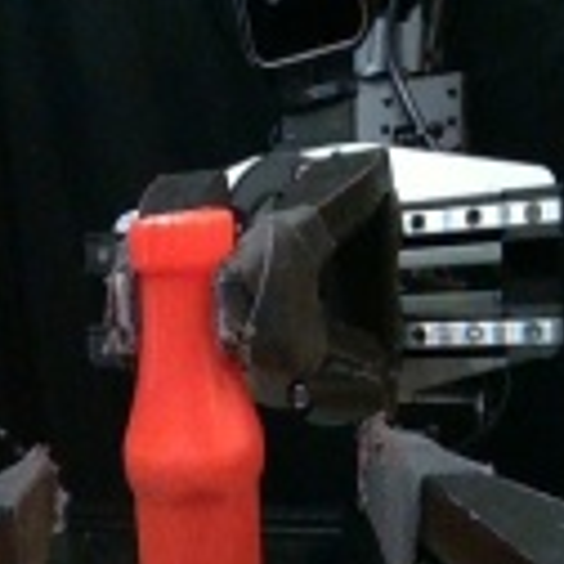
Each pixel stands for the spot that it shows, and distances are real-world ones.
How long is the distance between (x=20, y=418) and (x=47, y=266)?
123 mm

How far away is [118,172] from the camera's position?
64.7cm

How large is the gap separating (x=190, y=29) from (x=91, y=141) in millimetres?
121

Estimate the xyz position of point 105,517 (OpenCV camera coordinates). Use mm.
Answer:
(-188, 189, 723)

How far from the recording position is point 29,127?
0.653 m

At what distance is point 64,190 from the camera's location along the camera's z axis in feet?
2.171

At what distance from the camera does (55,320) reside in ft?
2.267

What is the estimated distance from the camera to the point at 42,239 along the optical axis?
26.45 inches

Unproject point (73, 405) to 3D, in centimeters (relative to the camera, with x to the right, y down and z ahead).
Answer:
(-21.8, 9.7, 71.1)

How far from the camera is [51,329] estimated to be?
696 millimetres

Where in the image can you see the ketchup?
(185,490)

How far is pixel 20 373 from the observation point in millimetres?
692

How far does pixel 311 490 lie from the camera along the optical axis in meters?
0.685

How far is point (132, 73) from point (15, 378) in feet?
0.845
